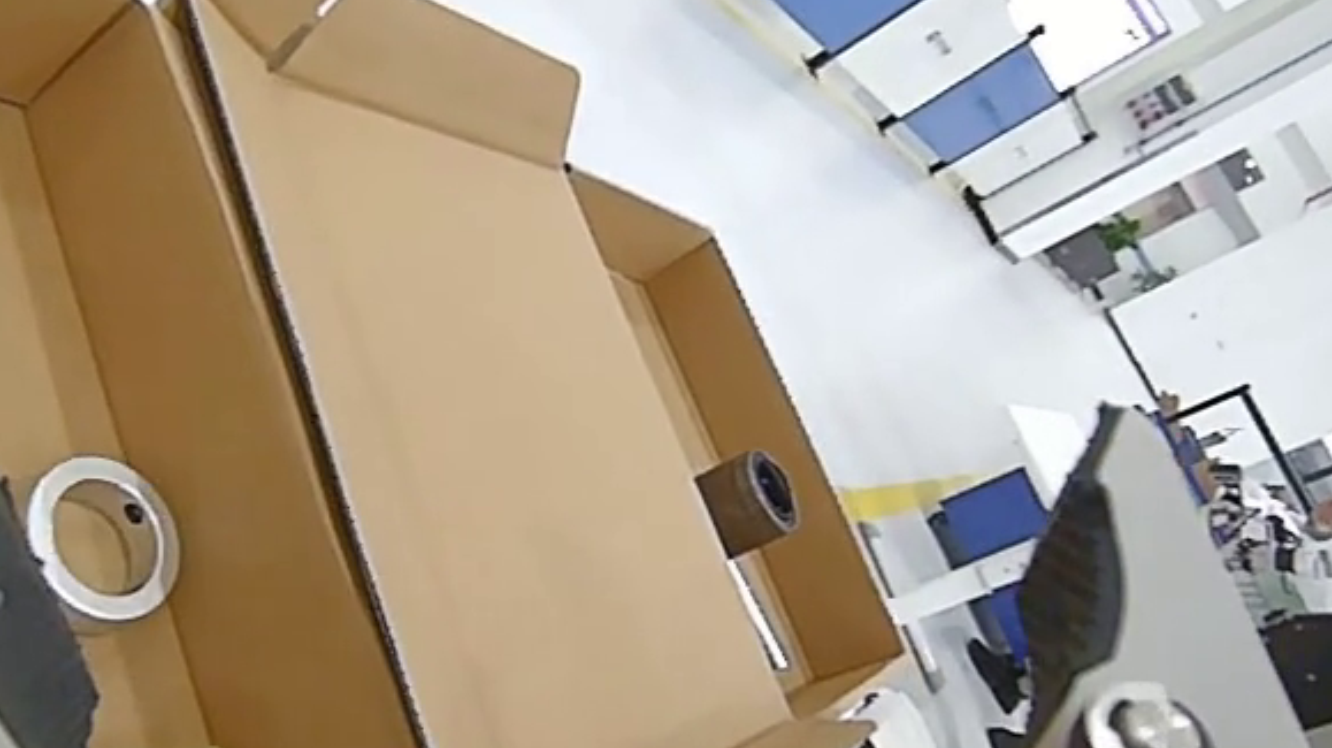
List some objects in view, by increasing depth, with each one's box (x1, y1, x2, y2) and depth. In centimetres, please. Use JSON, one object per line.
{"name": "silver metal ring", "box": [25, 456, 179, 633], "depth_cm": 33.8}
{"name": "blue partition panel", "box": [902, 41, 1058, 163], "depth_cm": 583.9}
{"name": "white partition panel", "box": [950, 97, 1088, 239], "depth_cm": 633.8}

